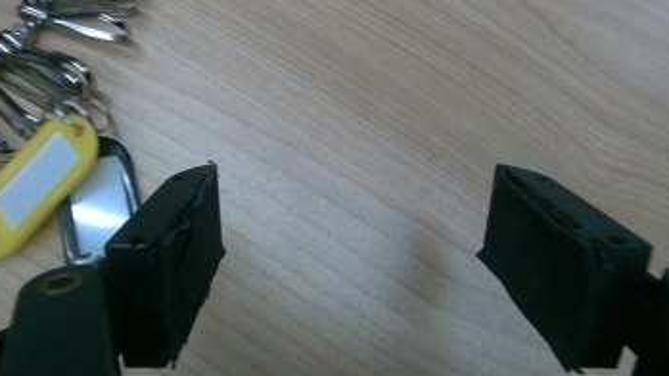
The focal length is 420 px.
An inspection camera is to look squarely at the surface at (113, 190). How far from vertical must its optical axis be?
4°

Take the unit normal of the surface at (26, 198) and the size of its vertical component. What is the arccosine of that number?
4°

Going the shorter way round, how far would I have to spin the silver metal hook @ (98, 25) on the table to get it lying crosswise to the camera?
9°

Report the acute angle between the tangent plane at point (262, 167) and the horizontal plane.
0°

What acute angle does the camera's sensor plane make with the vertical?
73°

